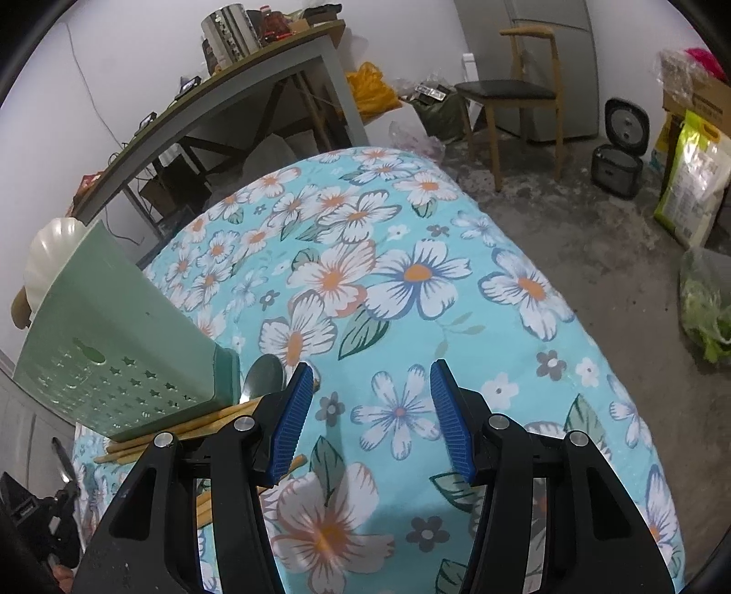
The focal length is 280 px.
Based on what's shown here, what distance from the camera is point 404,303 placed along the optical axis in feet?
0.54

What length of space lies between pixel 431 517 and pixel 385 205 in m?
0.23

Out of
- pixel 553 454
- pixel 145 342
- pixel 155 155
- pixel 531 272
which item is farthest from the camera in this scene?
pixel 155 155

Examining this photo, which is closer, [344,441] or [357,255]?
[344,441]

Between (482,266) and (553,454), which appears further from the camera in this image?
(482,266)

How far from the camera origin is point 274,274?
0.22 m

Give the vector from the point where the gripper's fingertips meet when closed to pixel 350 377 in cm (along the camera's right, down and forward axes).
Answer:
(-1.4, 0.5, 1.8)

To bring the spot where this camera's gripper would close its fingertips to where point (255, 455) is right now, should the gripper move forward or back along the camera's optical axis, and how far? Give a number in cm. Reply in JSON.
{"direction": "back", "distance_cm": 6.4}

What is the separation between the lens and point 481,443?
0.231 ft

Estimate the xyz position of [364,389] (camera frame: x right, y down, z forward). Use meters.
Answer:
(-0.005, 0.046, 0.141)

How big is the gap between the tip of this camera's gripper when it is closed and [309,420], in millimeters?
47

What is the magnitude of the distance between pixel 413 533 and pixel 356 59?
1.90 meters

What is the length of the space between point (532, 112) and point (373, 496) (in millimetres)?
1647

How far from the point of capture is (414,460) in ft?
0.37

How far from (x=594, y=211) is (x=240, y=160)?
65.13 inches

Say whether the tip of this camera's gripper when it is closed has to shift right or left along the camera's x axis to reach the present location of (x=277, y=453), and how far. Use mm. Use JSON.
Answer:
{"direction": "left", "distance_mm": 29}

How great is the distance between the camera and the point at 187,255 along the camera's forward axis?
31.5 cm

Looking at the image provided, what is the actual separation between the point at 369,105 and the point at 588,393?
147.1 centimetres

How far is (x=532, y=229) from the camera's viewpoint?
0.85 m

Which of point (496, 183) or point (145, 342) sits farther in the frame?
point (496, 183)

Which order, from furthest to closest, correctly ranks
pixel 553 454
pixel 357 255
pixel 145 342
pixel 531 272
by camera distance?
pixel 357 255
pixel 531 272
pixel 145 342
pixel 553 454

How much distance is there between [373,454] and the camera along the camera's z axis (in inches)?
4.72

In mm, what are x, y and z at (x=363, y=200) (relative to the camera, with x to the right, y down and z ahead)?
(-10, -94, 252)

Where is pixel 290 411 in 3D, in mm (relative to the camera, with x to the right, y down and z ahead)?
(-28, 38, 88)

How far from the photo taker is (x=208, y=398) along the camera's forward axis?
15.1 cm

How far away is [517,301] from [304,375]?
0.12 meters

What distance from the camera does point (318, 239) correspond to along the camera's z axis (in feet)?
0.76
